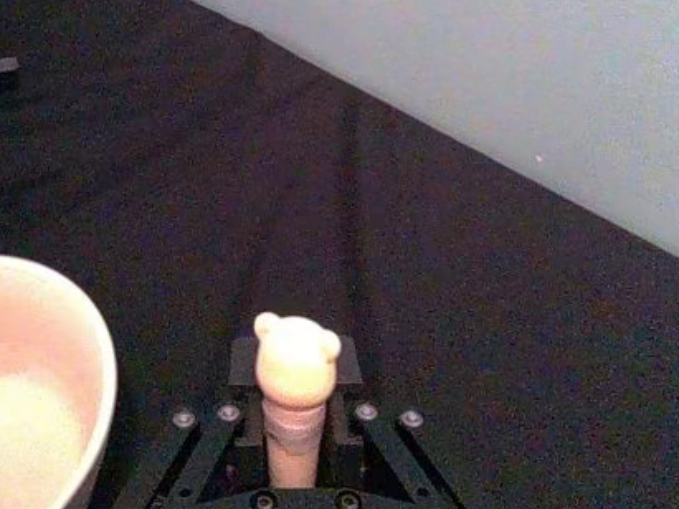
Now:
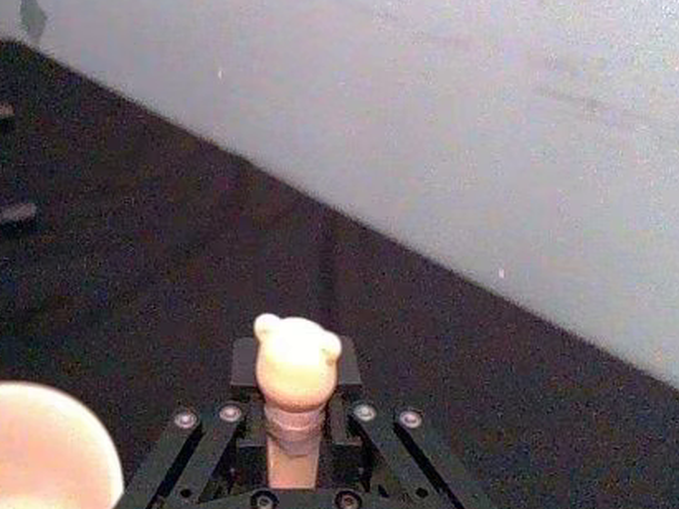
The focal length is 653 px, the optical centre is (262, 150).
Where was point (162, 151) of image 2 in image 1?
[165, 21]
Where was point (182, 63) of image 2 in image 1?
out of view
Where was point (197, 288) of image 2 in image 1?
[202, 165]
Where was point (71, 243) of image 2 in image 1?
[64, 115]
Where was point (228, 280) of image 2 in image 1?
[237, 157]
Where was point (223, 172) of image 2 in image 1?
[233, 45]
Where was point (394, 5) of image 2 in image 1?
out of view
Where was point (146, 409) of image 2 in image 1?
[145, 290]
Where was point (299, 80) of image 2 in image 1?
out of view
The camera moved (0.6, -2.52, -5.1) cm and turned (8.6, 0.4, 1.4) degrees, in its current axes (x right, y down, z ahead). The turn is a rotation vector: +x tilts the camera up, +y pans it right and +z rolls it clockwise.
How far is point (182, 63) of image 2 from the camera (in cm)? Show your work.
In image 1: out of view, so can't triangulate
Depth by eye: about 63.3 cm
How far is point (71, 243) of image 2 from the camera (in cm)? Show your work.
In image 1: (64, 115)
Lens distortion: small
Corrected for the turn = (64, 115) rotated by (-8.6, -0.4, -1.4) degrees = (59, 218)
Shift in y = 218 - 243 = -25 px
Pixels from centre = 218 - 150 = 68 px
Depth = (focal length * move down - pixels from centre * move ahead) / shift = (653 * (-2.52) - 68 * (-5.1)) / (-25) = (-1645.56 - (-346.8)) / (-25) = -1298.76 / (-25) = 52.0 cm
